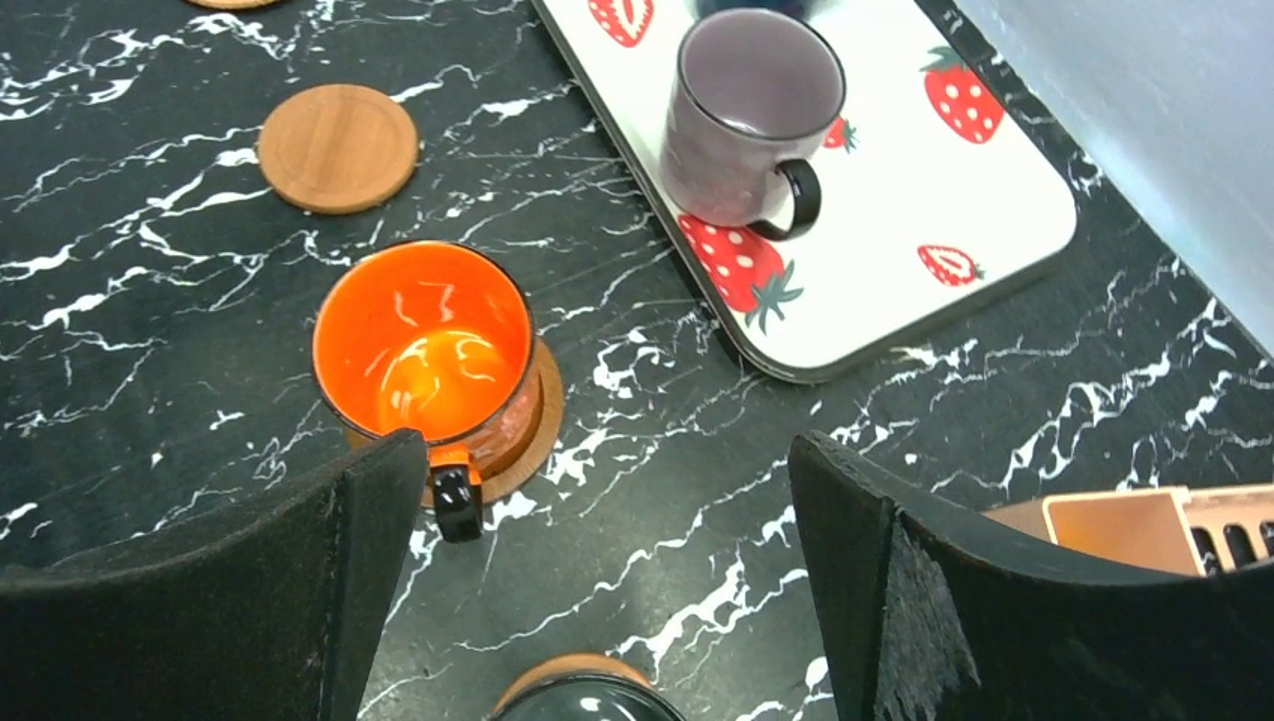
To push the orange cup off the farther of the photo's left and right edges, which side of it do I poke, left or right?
left
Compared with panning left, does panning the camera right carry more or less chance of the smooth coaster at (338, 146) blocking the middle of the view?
less
